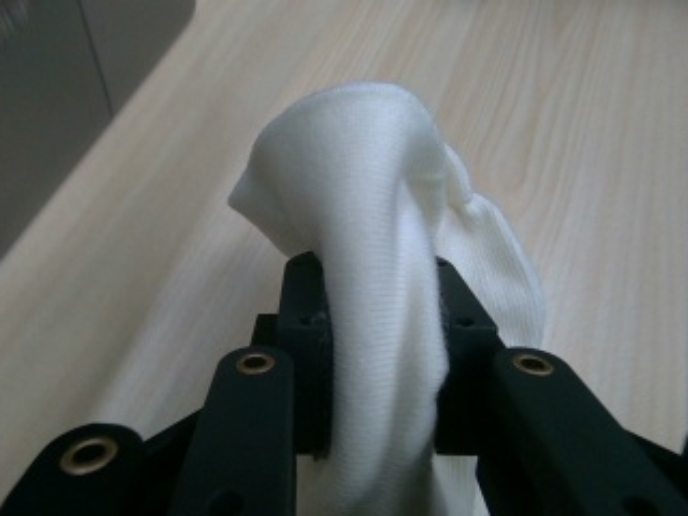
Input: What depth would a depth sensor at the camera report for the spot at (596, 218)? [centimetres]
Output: 17.5
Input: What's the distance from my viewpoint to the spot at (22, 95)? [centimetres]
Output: 10.9
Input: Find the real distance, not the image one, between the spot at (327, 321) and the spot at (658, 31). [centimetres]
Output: 25.7
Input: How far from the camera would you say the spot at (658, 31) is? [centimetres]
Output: 23.7
